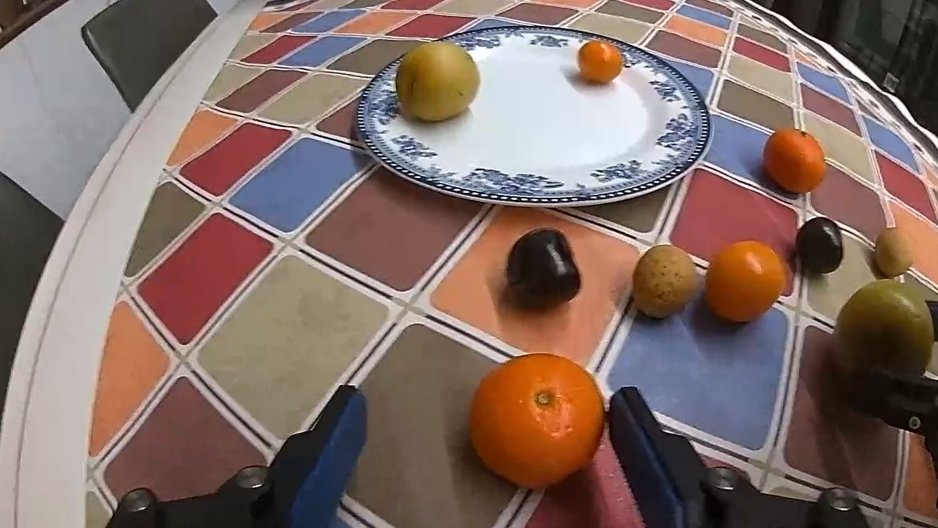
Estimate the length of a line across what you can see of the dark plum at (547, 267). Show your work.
Physical size ≈ 2.6 cm
Edges: (505, 281), (575, 259)
Size in pixels = √((575 − 505)² + (281 − 259)²) = 73 px
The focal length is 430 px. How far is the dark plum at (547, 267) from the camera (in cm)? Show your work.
Distance from the camera = focal length × physical size / size in pixels = 430 × 2.6 / 73 = 15.3 cm
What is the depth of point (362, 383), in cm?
14.9
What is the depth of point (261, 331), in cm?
16.4
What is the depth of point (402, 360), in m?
0.15
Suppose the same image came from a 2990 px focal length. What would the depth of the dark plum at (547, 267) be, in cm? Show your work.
Distance from the camera = focal length × physical size / size in pixels = 2990 × 2.6 / 73 = 106.5 cm
